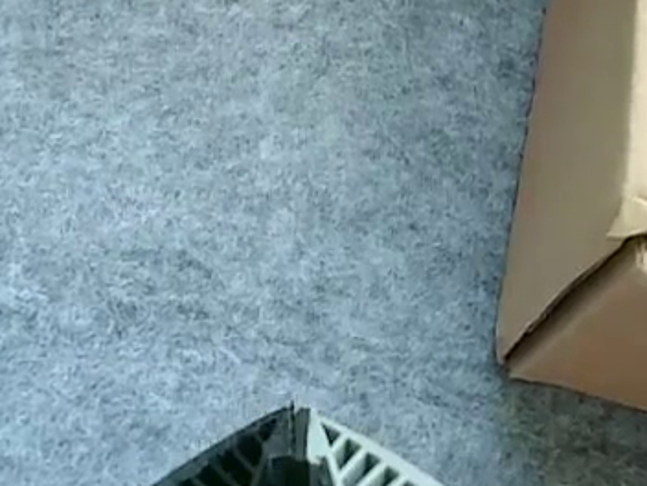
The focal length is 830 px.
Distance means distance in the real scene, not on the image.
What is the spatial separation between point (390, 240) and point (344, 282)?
0.59 inches

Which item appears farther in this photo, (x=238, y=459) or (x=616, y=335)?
(x=616, y=335)

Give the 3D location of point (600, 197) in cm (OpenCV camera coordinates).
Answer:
(4.4, -0.7, 13.2)

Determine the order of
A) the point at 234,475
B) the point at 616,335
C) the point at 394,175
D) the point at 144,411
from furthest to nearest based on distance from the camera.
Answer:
the point at 394,175
the point at 144,411
the point at 616,335
the point at 234,475

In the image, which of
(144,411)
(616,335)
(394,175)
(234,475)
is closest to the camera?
(234,475)

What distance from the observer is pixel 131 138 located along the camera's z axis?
0.631 feet

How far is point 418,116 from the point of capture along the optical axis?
0.203m

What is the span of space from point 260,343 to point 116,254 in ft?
0.120

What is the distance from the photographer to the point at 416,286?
18.3cm

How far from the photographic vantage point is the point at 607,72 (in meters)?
0.146

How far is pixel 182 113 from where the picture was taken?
7.76 inches

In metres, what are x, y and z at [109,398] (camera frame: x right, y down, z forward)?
(-0.043, 0.031, 0.166)

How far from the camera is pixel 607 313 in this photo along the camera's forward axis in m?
0.134

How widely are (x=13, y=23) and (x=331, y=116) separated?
78 mm

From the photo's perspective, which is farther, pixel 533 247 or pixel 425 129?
pixel 425 129

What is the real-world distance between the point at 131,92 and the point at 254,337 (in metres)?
0.067

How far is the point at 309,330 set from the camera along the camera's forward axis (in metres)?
0.177

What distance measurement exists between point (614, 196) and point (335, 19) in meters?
0.108

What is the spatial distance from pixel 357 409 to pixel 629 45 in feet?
0.281

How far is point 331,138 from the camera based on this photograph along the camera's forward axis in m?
0.197

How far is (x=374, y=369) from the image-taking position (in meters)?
0.174

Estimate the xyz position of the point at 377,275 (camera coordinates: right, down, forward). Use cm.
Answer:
(1.2, 0.7, 18.4)

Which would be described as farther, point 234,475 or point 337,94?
point 337,94
